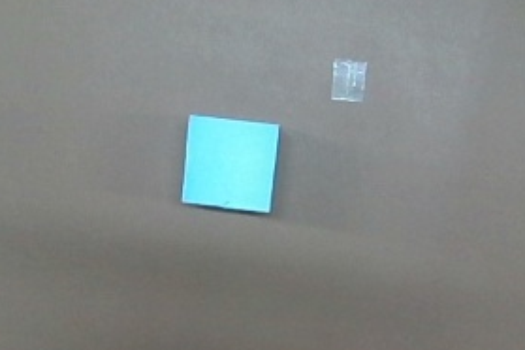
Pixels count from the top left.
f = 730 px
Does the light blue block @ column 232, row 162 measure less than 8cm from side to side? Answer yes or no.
yes

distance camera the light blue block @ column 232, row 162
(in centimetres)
Roughly 53.5cm.

